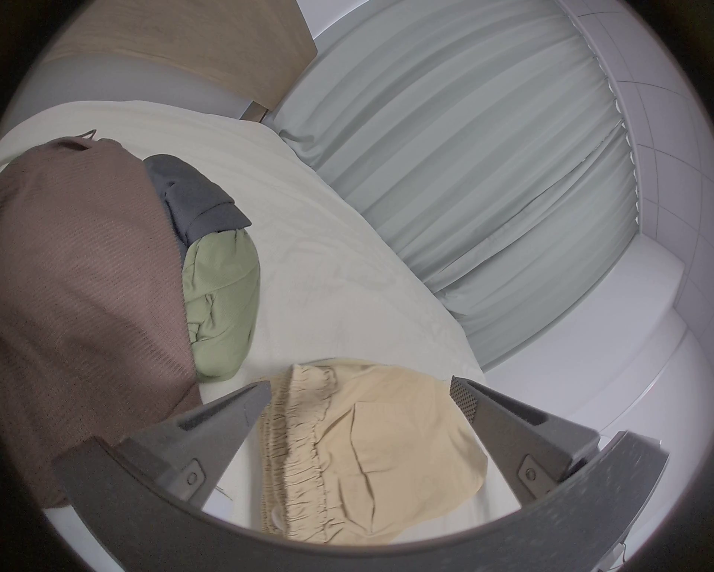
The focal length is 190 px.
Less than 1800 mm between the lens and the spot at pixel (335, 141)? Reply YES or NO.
YES
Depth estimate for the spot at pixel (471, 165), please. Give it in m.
roughly 0.848 m
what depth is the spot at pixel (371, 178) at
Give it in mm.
roughly 926 mm
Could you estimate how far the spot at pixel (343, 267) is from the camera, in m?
roughly 0.418 m
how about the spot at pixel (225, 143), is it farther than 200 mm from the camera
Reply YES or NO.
YES
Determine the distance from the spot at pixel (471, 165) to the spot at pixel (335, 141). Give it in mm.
roughly 736 mm
